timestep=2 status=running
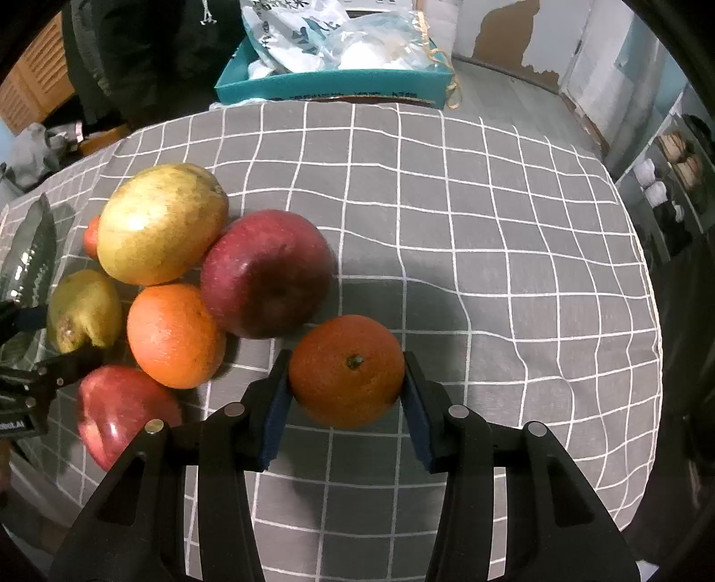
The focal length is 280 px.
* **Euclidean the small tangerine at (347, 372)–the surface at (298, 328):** 67 millimeters.
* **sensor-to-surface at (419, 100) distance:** 325 millimeters.
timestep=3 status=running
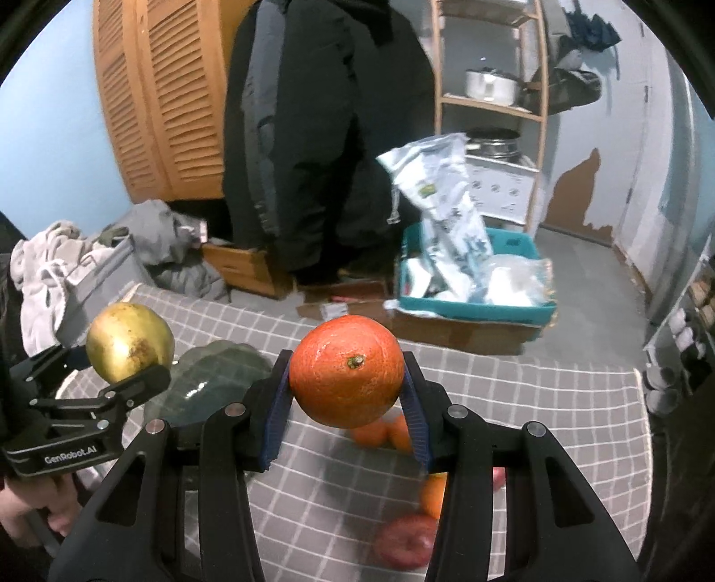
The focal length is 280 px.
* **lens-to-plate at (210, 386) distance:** 389 millimeters.
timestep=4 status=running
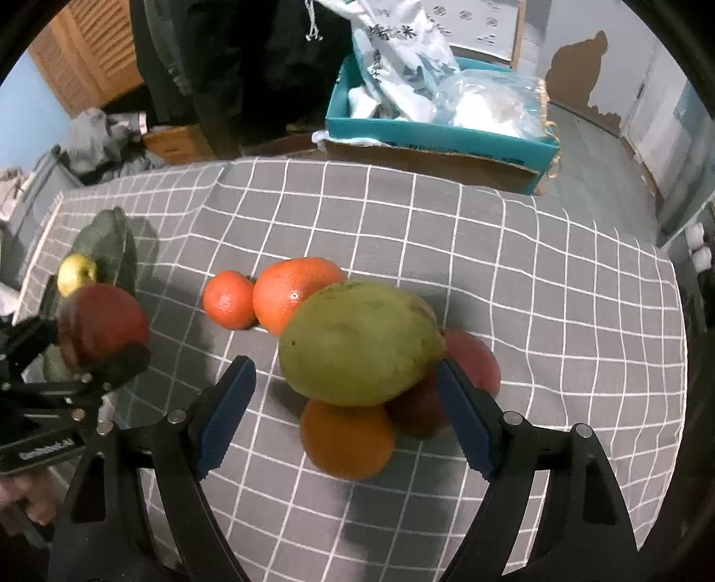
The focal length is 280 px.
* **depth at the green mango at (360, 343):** 106 millimeters.
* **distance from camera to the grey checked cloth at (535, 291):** 197 millimeters.
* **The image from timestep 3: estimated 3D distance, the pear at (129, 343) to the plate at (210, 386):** 300 millimeters.
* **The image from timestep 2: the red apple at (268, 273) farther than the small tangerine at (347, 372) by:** 31 millimeters.
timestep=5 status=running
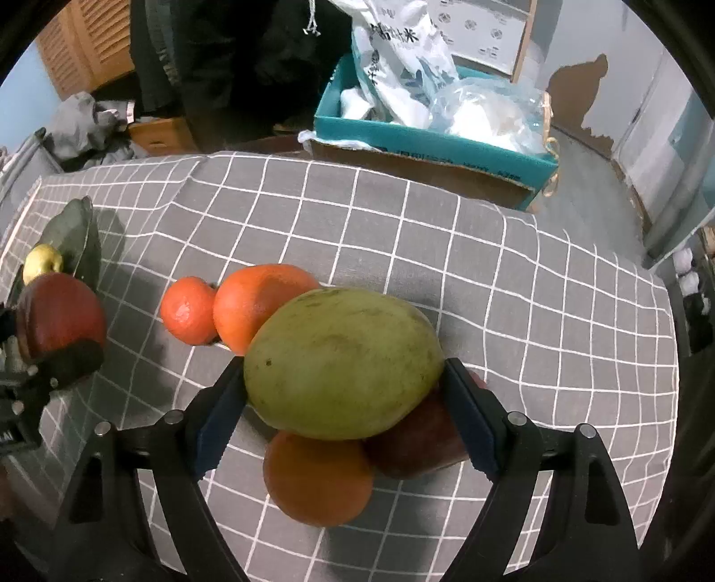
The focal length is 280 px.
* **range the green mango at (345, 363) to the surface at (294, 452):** 64 millimeters.
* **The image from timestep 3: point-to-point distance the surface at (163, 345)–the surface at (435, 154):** 560 millimeters.
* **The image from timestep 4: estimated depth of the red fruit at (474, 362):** 135 millimeters.
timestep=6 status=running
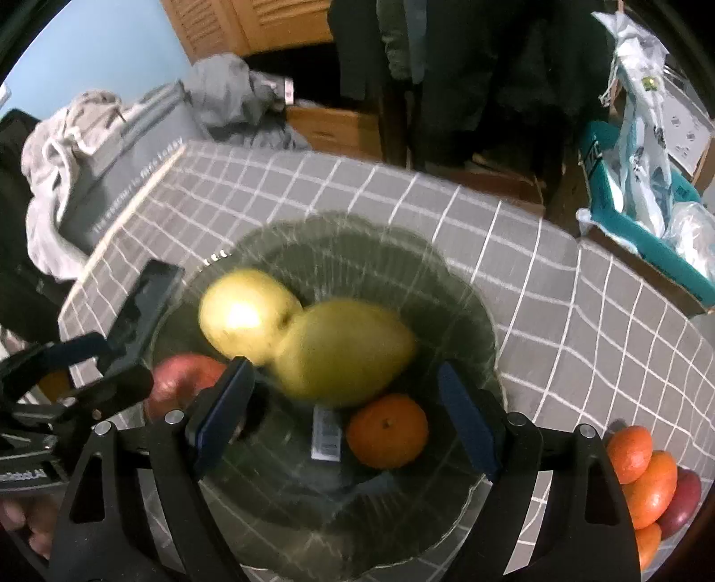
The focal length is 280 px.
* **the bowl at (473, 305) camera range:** 137 millimeters.
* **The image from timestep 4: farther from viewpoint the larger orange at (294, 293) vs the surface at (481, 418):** The larger orange at (294, 293).
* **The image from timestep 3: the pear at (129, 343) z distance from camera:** 129 millimeters.
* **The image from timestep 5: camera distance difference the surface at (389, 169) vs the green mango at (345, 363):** 275 millimeters.
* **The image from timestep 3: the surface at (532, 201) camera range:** 592 millimeters.
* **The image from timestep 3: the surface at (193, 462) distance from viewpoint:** 61 millimeters.
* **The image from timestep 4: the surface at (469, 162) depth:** 344 millimeters.
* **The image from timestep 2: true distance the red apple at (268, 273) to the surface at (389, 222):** 104 millimeters.
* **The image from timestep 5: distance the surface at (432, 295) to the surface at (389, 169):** 243 millimeters.
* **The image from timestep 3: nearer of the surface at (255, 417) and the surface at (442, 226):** The surface at (255, 417).
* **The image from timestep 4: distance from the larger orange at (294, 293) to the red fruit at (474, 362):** 109 millimeters.
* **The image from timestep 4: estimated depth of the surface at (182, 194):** 271 millimeters.
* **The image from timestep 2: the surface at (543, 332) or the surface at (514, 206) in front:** The surface at (543, 332).
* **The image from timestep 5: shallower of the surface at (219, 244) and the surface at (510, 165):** The surface at (219, 244).
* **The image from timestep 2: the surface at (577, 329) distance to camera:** 148 millimeters.
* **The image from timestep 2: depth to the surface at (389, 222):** 191 millimeters.
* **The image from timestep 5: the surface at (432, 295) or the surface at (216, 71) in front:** The surface at (432, 295).
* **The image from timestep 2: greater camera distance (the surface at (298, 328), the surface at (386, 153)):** The surface at (386, 153).
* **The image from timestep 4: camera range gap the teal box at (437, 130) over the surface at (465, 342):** 160 millimeters.
